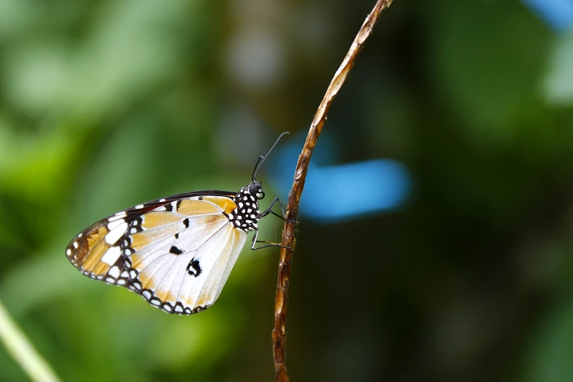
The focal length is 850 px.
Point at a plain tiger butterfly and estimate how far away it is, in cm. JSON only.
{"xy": [173, 244], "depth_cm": 17.3}
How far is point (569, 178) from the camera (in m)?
0.24
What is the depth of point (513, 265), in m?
0.25
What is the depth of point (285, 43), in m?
0.24
